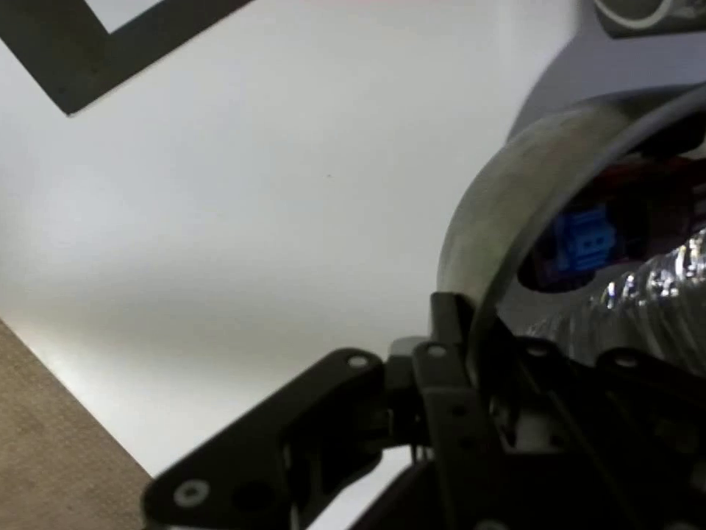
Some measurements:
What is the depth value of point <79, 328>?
Somewhere near 261 mm.
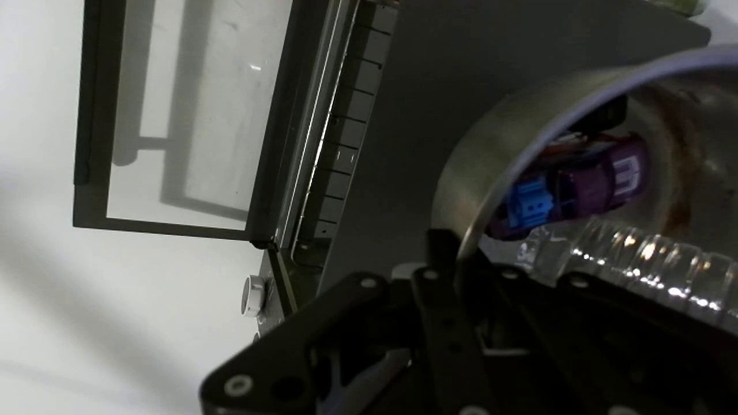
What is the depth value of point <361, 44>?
Somewhere near 344 mm.
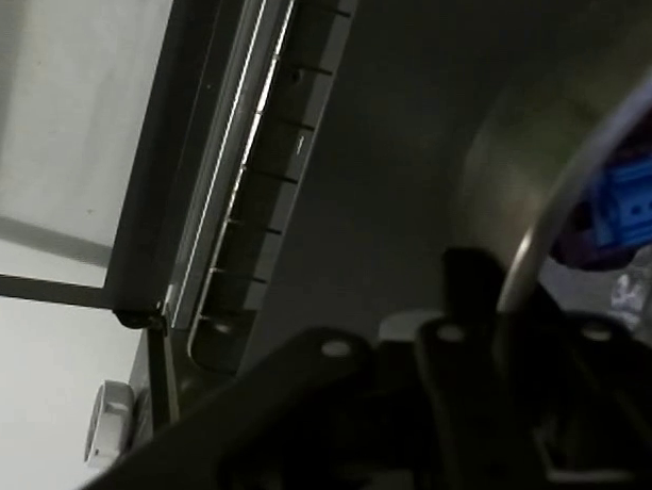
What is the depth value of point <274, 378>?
Somewhere near 115 mm.
